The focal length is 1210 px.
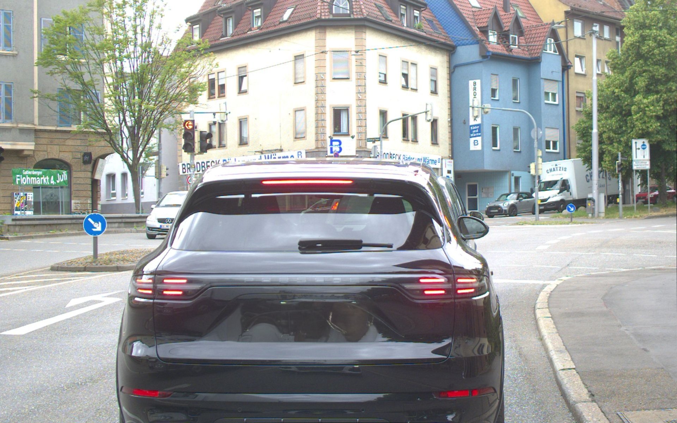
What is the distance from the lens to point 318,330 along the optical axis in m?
5.59

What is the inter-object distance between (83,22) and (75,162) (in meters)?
8.01

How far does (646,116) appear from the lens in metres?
62.9

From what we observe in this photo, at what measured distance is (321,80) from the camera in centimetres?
6966

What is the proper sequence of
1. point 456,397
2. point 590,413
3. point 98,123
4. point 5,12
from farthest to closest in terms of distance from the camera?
point 5,12
point 98,123
point 590,413
point 456,397

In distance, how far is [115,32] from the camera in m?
58.1

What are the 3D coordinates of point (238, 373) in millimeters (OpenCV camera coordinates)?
(-457, 773, 5663)

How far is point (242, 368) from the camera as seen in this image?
5.60 meters

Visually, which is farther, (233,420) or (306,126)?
(306,126)

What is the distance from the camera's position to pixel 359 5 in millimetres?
69232

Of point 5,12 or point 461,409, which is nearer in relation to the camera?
point 461,409

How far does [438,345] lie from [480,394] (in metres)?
0.32

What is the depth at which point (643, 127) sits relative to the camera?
210ft

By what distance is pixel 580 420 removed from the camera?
7.85 m

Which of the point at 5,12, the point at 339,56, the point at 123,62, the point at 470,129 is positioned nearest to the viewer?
the point at 5,12

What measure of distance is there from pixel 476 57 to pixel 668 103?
18.0 meters

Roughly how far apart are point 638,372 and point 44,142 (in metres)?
48.7

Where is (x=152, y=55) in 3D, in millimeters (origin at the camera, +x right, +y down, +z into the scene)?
(-7790, -6364, 51129)

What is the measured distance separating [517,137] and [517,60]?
16.5ft

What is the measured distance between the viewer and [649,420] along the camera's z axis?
741 cm

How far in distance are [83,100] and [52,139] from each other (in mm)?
2772

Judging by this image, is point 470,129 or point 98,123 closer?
point 98,123

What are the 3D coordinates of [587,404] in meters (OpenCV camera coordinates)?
(1.67, 1.30, 8.02)
